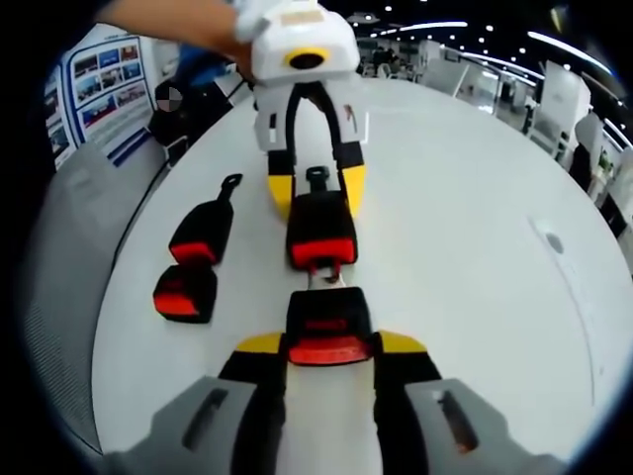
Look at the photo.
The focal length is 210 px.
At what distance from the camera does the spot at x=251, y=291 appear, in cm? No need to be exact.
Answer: 15 centimetres
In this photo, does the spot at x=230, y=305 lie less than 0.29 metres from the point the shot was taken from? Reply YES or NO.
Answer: YES
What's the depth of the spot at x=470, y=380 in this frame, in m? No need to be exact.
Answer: 0.09 metres
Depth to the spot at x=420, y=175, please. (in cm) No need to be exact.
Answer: 24 centimetres
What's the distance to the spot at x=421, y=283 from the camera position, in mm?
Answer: 146 millimetres
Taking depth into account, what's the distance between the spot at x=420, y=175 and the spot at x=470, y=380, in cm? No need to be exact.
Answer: 23 centimetres
